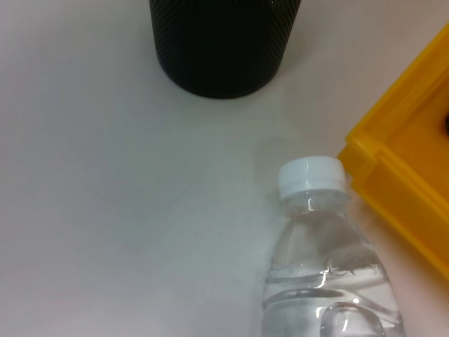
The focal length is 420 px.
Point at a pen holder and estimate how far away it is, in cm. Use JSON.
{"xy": [224, 48], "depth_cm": 21.0}
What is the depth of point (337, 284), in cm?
17.9
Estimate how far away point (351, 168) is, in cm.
19.7
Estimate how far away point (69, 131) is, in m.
0.236
